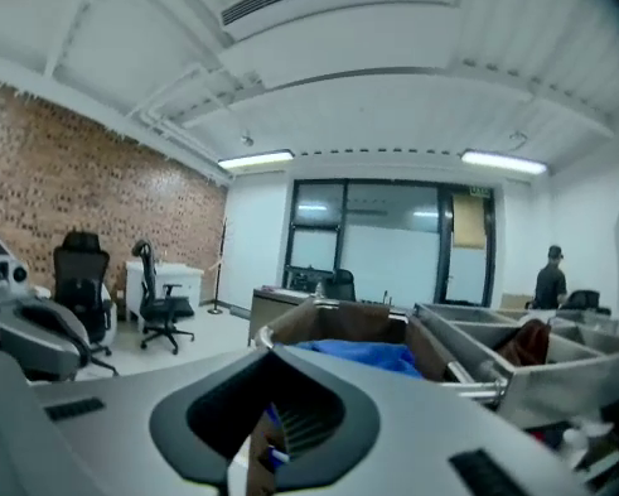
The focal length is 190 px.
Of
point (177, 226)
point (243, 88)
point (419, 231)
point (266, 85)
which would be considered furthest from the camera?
point (419, 231)

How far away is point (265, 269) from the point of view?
11.141 ft

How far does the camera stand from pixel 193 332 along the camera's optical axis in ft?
7.25

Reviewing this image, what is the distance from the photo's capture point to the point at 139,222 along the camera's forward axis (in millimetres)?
2002

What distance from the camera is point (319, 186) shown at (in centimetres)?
356.8

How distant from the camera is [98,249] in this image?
107.3 cm

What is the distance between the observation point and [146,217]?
2.11 m

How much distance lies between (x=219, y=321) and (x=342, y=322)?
297.8 centimetres

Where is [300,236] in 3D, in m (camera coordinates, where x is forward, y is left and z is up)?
(3.552, 0.161, 0.212)

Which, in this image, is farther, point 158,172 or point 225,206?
point 225,206

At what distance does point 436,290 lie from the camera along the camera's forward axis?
112.37 inches

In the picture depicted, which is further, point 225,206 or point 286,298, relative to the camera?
point 225,206

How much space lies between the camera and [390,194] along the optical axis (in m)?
3.28

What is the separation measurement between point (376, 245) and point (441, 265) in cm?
111.8

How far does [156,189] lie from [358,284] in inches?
141.39

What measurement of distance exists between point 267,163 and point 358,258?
2407mm

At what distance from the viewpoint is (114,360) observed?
3.508 ft

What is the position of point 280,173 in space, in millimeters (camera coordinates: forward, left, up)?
(3472, 525, 1430)

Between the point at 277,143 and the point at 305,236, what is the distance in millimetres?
1703

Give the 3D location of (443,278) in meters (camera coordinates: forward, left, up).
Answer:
(2.830, -2.154, -0.472)

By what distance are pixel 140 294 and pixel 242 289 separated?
6.113 feet

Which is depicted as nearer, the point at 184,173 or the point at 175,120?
the point at 175,120

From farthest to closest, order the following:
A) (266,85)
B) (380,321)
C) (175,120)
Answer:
1. (175,120)
2. (266,85)
3. (380,321)
